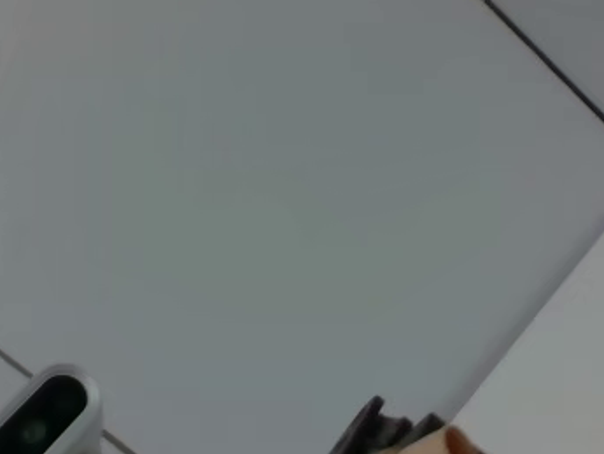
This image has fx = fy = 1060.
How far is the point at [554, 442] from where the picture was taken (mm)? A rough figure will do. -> 659 millimeters.
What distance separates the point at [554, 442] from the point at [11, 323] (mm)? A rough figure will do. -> 353 millimeters.
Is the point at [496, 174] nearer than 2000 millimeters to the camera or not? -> Yes.
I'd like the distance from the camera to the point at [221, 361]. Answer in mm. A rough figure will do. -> 735 millimeters.
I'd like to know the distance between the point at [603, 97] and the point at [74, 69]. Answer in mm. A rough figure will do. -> 367 millimeters.
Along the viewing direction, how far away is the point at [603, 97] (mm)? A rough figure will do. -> 757 millimeters.
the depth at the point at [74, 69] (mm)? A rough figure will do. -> 686 millimeters.
